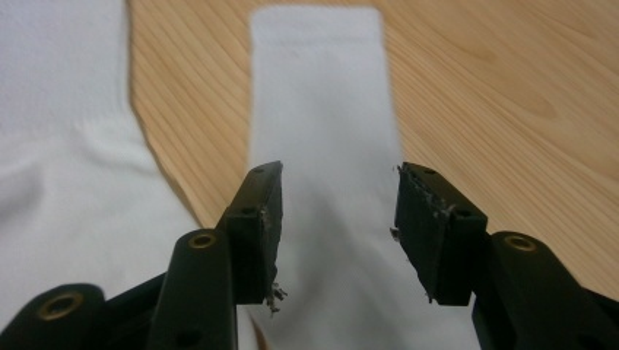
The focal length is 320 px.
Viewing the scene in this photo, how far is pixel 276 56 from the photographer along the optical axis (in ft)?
0.549

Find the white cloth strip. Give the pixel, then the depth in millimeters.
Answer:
(321,110), 158 millimeters

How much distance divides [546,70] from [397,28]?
0.281 feet

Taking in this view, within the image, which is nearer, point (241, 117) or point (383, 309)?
point (383, 309)

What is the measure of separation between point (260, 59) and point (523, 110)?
14.0cm

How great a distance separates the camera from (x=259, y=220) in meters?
0.072

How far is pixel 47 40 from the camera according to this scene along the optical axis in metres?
0.162

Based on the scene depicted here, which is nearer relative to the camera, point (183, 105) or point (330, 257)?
point (330, 257)

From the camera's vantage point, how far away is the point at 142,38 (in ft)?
0.545

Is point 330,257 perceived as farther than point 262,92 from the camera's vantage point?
No

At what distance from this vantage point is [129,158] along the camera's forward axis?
142mm

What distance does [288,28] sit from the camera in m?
0.174

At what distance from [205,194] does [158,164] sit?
2.7cm

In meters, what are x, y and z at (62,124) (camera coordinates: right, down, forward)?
(-0.115, -0.023, 0.146)

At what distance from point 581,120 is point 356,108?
0.392 ft

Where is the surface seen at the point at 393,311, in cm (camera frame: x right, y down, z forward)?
(3.4, 5.6, 12.9)

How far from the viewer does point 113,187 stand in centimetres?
13.7

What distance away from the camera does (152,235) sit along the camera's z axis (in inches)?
5.18
